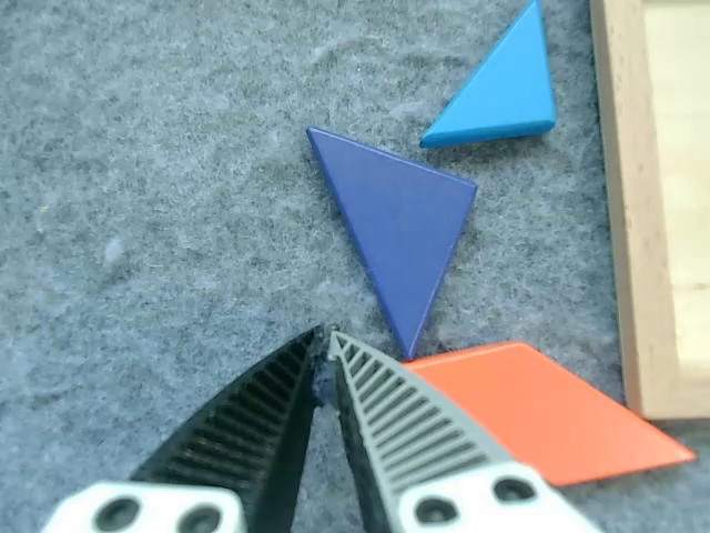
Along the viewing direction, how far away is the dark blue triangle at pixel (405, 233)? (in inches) approximately 5 in
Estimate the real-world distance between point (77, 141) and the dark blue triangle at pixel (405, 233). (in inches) approximately 4 in
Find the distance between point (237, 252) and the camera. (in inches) approximately 5 in
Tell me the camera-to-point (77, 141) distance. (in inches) approximately 6 in
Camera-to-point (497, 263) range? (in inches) approximately 5 in
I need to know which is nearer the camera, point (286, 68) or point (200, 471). point (200, 471)
